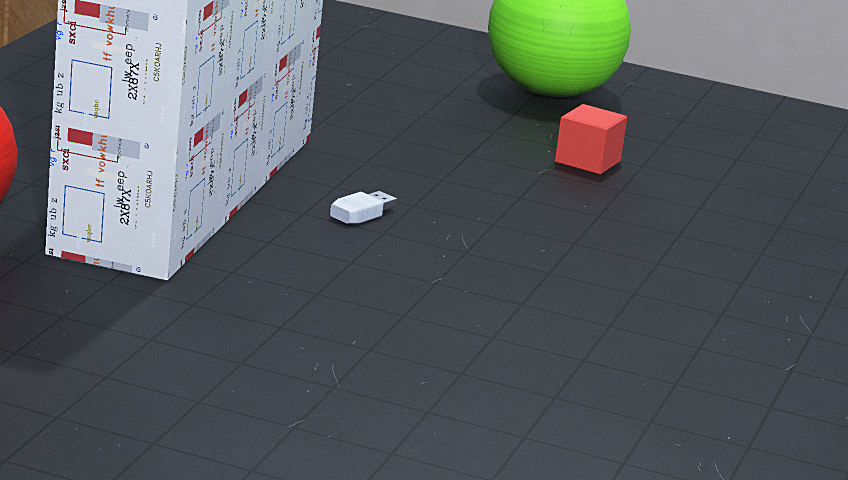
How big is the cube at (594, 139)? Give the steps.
True span ≈ 3.6 cm
Edge pixels: (559, 131), (622, 147)
Apparent span = √((622 - 559)² + (147 - 131)²) = 65 px
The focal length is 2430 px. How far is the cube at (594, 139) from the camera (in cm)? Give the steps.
Distance from the camera = focal length · true span / apparent span = 2430 · 3.6 / 65 = 134.6 cm
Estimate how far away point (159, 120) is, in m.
1.065
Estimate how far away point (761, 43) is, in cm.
368.8
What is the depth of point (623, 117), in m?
1.285
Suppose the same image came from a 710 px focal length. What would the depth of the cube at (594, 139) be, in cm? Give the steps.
Distance from the camera = focal length · true span / apparent span = 710 · 3.6 / 65 = 39.3 cm
